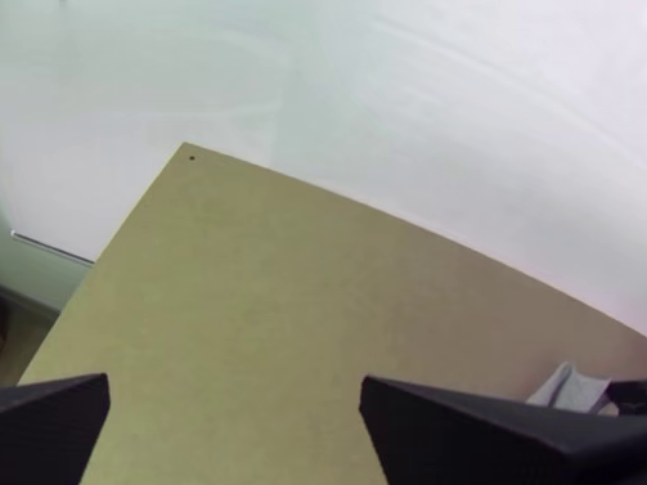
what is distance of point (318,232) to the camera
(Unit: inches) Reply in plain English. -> The depth of point (318,232) is 20.2 in.
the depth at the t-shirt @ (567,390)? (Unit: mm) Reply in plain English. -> In camera coordinates, the t-shirt @ (567,390) has a depth of 457 mm.
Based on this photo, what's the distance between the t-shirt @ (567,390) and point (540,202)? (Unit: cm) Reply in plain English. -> The t-shirt @ (567,390) and point (540,202) sit about 23.4 cm from each other.
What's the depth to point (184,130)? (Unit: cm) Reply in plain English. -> From where the picture was taken, point (184,130) is about 56.2 cm away.
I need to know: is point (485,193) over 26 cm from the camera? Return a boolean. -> True
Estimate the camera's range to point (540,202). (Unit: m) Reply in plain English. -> In camera coordinates, point (540,202) has a depth of 0.530 m.
